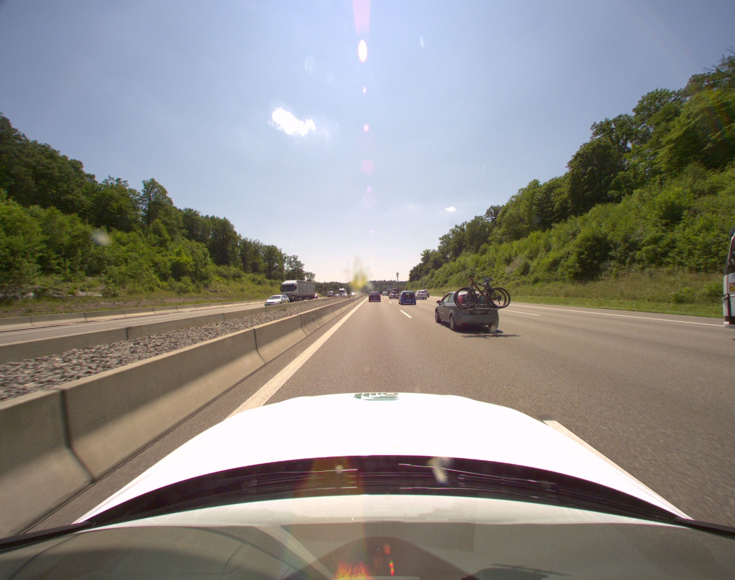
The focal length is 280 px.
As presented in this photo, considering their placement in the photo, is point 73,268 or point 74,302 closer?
point 74,302

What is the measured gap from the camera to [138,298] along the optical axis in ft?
114

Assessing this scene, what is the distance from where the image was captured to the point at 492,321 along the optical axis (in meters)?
8.63

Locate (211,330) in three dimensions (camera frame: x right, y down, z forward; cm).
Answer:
(-406, 104, 696)

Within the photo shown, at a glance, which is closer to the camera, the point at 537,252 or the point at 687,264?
the point at 687,264

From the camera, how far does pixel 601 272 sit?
87.2 feet

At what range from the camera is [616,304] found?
21113 mm

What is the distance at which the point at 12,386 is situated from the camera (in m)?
2.92

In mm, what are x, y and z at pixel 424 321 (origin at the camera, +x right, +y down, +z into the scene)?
(2478, 1566, 13022)

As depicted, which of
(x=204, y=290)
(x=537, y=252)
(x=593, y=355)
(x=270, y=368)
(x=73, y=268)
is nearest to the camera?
(x=270, y=368)

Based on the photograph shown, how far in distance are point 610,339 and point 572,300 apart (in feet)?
72.2

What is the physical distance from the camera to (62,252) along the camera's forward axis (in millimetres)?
31232

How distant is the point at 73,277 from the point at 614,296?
53359 mm

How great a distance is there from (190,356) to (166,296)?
45.8 metres

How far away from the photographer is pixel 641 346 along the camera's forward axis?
22.6 ft

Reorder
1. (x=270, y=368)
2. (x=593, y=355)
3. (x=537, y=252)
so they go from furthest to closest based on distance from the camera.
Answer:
(x=537, y=252) → (x=593, y=355) → (x=270, y=368)

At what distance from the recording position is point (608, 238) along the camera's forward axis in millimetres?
27227

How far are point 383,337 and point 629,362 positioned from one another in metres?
5.78

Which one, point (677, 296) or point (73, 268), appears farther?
point (73, 268)

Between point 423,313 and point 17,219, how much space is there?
40.0m

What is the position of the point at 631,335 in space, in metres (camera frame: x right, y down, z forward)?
(7.90, 1.42, 8.41)

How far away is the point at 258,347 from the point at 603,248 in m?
33.4

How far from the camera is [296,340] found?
811 centimetres
